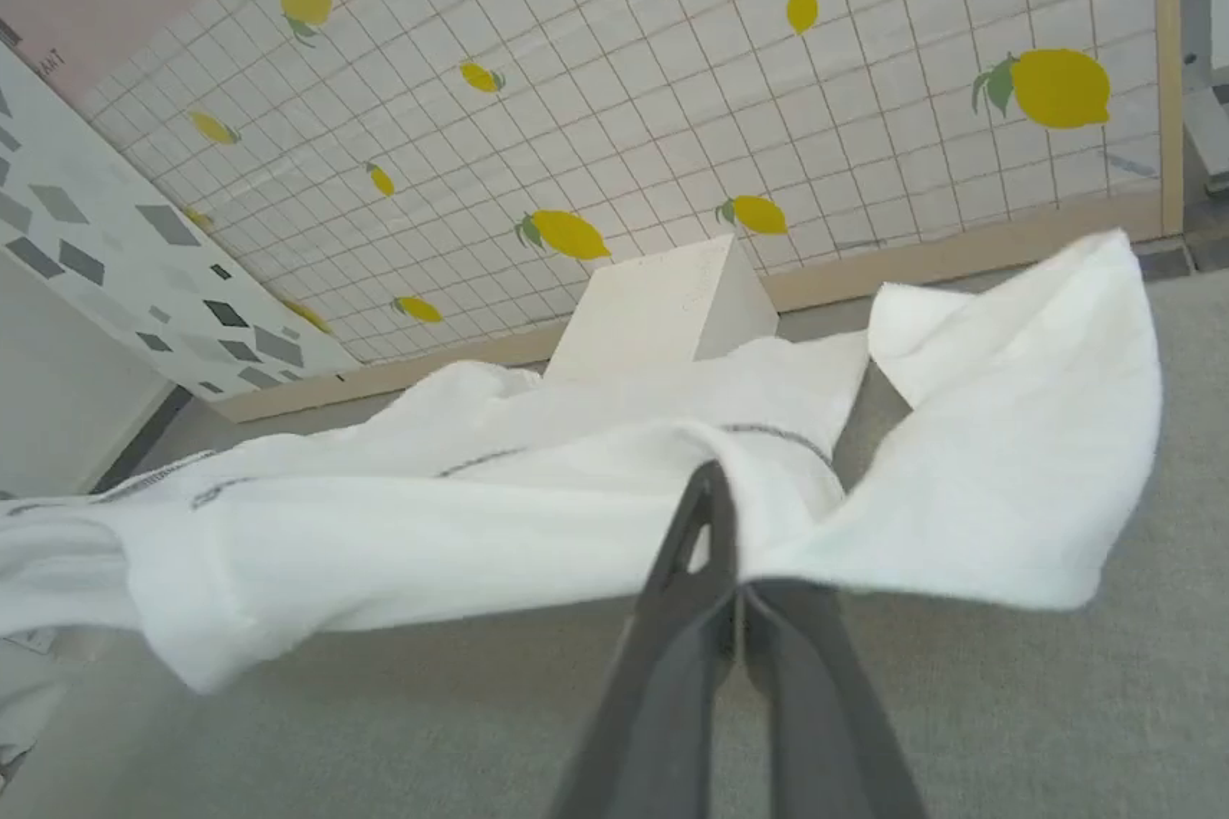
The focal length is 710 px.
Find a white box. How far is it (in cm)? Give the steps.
Pixel: (674, 306)
Edges: (564, 333), (763, 286)
Span in pixels = sqrt((763 - 564)^2 + (333 - 286)^2) = 204 px
Physical span: about 25.7 cm
Distance from the camera = focal length * physical span / span in pixels = 710 * 25.7 / 204 = 89.4 cm
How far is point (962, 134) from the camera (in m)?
0.708
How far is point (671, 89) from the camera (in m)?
0.745
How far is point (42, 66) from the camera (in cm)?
88.1
